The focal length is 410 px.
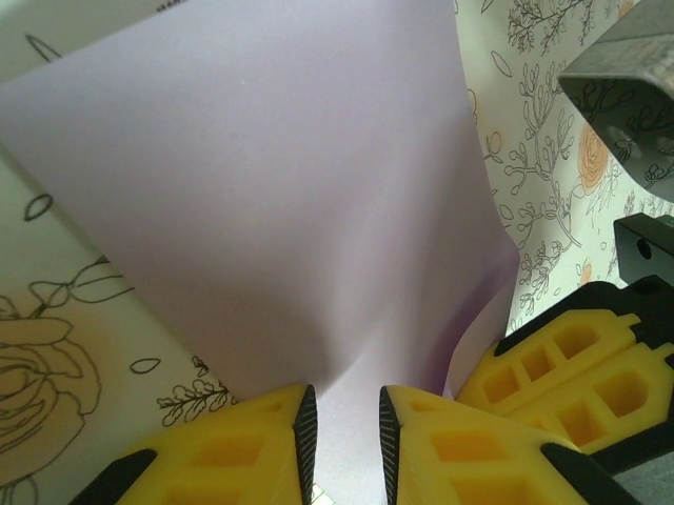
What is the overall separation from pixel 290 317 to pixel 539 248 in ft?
0.398

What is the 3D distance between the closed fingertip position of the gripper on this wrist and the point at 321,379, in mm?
8

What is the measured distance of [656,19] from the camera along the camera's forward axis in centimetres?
7.6

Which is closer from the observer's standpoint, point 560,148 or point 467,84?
point 467,84

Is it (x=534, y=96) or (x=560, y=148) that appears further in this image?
(x=560, y=148)

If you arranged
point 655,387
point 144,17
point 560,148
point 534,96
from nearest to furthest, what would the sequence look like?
point 144,17 → point 655,387 → point 534,96 → point 560,148

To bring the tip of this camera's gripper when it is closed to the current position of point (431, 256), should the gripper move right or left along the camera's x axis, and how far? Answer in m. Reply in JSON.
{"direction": "right", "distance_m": 0.024}

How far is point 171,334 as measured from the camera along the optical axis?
71mm

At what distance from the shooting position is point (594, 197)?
0.198 m

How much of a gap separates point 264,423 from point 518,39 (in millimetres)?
132

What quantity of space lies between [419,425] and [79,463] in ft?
0.183

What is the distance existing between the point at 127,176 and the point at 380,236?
0.058m

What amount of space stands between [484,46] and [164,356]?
115 mm

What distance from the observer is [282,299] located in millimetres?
85

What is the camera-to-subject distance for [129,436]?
7.0cm

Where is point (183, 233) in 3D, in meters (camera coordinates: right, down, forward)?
(-0.027, -0.003, 0.070)

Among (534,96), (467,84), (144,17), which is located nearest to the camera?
(144,17)

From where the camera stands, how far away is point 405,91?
99 millimetres

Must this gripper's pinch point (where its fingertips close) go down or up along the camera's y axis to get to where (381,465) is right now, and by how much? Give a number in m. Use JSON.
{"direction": "down", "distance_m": 0.028}

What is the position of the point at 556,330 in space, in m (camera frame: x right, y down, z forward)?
(0.061, 0.022, 0.115)

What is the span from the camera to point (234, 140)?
0.238 ft

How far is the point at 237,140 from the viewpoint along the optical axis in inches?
2.87

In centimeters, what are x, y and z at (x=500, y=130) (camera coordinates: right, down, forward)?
(5.1, -3.9, 13.0)

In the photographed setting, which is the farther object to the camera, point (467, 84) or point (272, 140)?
point (467, 84)

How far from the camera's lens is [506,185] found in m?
0.139

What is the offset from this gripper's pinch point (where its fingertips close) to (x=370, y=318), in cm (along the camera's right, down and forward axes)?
(0.6, -1.8, 1.1)
